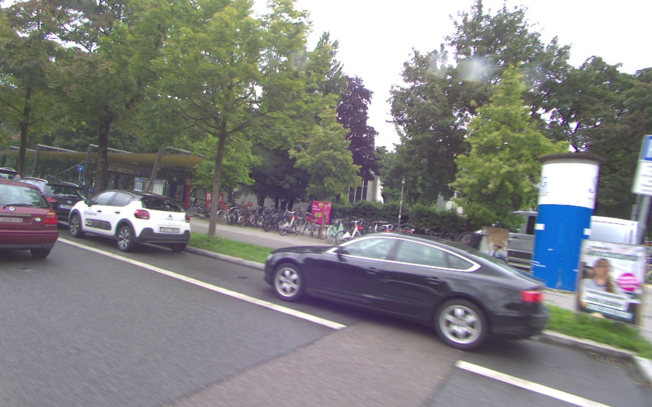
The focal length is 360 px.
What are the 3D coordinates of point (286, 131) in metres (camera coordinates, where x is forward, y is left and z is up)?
(12.95, 1.43, 2.48)

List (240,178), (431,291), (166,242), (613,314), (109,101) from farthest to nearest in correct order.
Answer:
(240,178) > (109,101) > (166,242) > (613,314) > (431,291)

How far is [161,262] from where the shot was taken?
7813 millimetres

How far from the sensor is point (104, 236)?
9141 mm

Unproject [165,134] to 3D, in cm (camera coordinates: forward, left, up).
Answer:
(1197, 540, 221)

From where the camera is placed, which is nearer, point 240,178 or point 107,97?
point 107,97

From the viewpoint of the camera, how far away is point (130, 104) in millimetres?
15262

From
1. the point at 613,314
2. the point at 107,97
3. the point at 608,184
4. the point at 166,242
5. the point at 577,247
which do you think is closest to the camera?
the point at 613,314

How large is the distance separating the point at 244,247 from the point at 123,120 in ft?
27.2

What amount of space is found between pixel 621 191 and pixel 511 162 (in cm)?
1260

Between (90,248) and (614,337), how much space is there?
1069 cm

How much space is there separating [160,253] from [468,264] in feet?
25.3

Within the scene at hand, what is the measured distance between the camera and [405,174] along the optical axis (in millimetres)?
24245

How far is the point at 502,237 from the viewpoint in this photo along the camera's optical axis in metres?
13.0

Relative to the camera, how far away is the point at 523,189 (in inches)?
514

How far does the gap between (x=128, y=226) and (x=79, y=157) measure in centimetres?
3074

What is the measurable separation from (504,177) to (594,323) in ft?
21.8

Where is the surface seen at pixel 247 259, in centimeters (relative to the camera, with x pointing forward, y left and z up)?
(941, 210, -143)

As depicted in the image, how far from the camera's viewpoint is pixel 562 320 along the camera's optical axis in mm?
6234

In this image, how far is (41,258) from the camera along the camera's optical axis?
664 centimetres

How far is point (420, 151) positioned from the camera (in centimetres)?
2120

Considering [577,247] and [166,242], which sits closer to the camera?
[166,242]

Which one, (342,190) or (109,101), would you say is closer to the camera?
(109,101)
